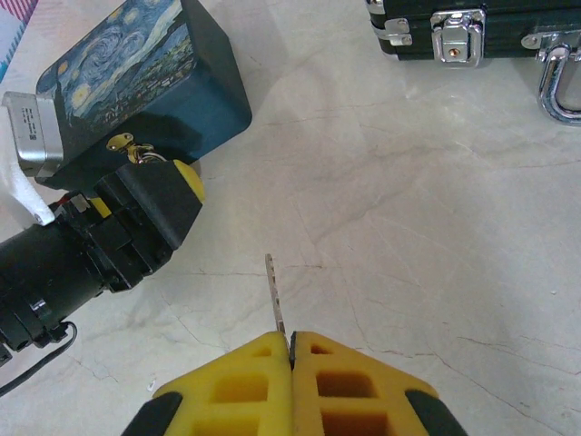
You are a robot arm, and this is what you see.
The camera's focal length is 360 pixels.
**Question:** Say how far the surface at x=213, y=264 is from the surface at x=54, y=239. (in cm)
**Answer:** 10.8

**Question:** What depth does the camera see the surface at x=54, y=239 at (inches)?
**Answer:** 7.9

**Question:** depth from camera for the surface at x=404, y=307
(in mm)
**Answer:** 203

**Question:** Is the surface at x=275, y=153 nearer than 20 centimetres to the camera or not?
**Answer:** No.

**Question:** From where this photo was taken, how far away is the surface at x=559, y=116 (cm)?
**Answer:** 18.6

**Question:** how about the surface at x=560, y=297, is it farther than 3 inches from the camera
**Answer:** Yes.

